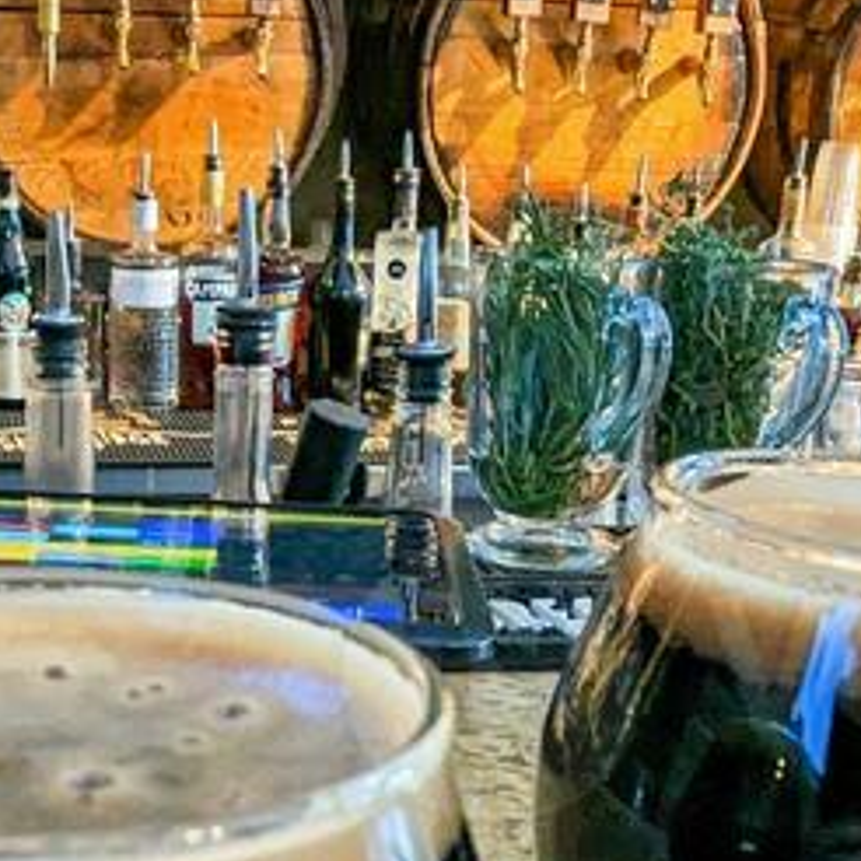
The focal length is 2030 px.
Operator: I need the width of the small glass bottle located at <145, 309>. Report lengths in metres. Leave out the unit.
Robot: 0.05
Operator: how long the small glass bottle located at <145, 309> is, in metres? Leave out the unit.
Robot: 0.21
